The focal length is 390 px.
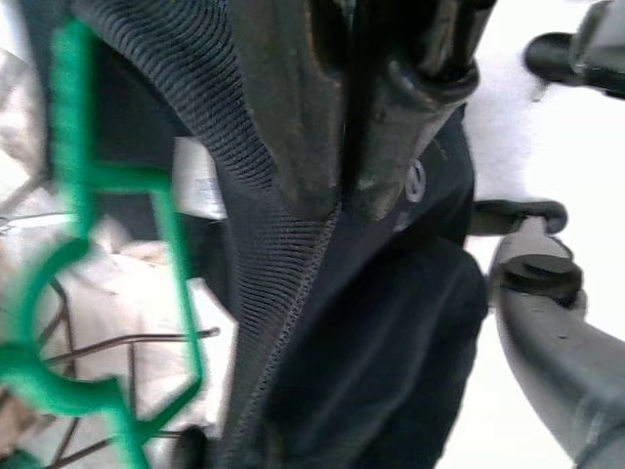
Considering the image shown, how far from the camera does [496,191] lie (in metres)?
0.70

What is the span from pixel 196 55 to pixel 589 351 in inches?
11.74

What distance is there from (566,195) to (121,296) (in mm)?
1117

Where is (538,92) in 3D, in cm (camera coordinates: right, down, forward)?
(36.8, -24.2, 63.0)

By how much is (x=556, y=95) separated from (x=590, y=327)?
19.13 inches

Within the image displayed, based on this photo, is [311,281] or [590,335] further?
[590,335]

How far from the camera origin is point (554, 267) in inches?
14.37

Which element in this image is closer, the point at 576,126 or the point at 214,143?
the point at 214,143

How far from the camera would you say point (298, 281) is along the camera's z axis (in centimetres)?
9.9

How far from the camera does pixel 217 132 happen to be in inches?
3.77

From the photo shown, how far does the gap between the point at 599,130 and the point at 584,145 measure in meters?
0.03

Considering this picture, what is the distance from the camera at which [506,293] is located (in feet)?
1.19

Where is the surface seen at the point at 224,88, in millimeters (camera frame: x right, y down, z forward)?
(-21, -36, 92)

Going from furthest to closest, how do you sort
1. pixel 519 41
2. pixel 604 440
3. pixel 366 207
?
pixel 519 41 → pixel 604 440 → pixel 366 207

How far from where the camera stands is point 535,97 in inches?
24.89

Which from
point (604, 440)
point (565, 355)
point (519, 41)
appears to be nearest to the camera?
point (604, 440)

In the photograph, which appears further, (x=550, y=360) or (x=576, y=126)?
(x=576, y=126)

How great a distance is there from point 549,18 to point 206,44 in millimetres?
702

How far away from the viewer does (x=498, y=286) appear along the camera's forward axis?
1.249 ft

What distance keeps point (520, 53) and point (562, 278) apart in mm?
450

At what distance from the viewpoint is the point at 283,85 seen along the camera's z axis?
0.184ft

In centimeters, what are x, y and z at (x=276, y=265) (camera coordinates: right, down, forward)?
(-0.9, 0.6, 10.2)

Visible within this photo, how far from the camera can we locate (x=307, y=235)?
0.10 metres
